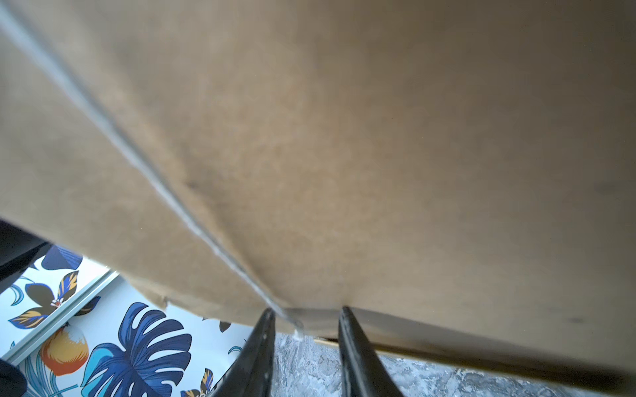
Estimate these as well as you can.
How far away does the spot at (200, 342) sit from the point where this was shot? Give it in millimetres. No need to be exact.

582 mm

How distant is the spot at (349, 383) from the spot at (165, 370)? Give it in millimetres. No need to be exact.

687 mm

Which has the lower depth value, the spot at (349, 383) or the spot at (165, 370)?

The spot at (349, 383)

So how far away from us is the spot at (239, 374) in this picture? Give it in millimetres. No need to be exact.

61 mm

